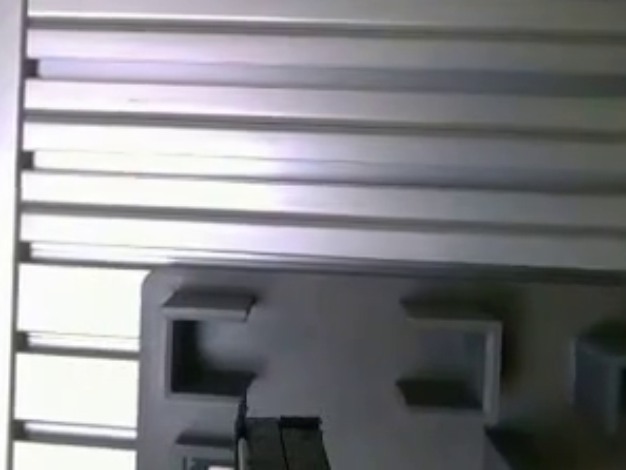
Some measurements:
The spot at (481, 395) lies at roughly 32.0 cm from the camera.
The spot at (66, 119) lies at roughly 34.9 cm from the camera.
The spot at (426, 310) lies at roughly 33.5 cm from the camera.
